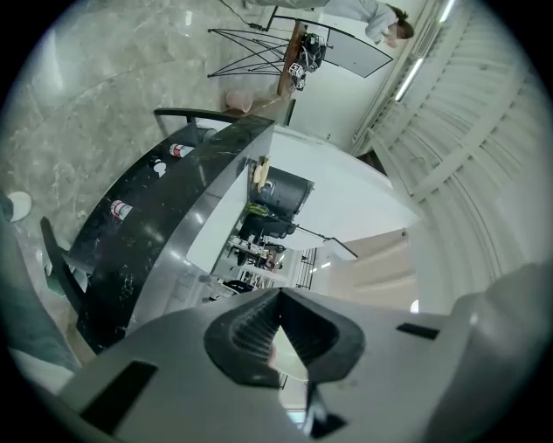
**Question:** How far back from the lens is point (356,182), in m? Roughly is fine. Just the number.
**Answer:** 1.15

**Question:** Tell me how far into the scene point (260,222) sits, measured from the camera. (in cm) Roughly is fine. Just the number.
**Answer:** 196

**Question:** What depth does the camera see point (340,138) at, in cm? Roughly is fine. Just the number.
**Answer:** 389

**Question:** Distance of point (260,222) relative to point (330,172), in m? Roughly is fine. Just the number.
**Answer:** 1.19

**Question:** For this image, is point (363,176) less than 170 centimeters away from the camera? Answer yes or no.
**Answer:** yes

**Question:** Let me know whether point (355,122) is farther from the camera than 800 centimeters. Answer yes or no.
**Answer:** no

